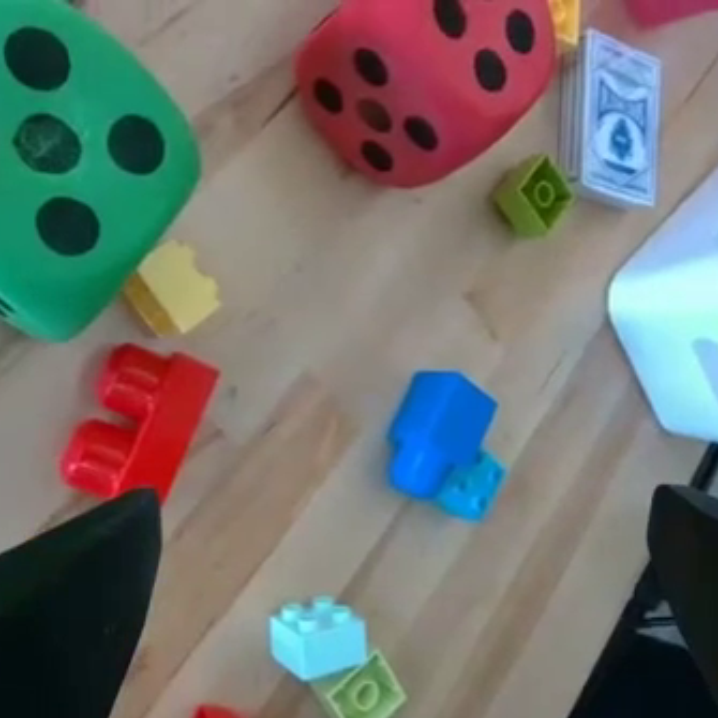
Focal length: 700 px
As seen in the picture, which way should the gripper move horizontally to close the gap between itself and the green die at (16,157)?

Left

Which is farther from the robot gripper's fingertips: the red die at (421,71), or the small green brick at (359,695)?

The small green brick

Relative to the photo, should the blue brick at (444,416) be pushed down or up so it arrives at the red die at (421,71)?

Up

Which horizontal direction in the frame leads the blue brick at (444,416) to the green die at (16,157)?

Left

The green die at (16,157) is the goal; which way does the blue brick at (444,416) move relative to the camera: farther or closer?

Closer

